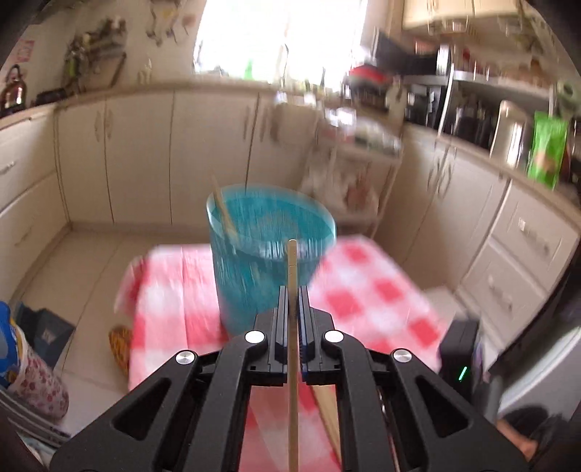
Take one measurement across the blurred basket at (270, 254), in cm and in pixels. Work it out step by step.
True size: about 12.1 cm
Edge pixels: (213, 263), (330, 247)
Size in the image = sqrt((330 - 213)^2 + (263 - 247)^2) = 118 px
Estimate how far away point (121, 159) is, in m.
0.806
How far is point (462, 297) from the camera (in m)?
0.649
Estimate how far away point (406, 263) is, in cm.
99.1
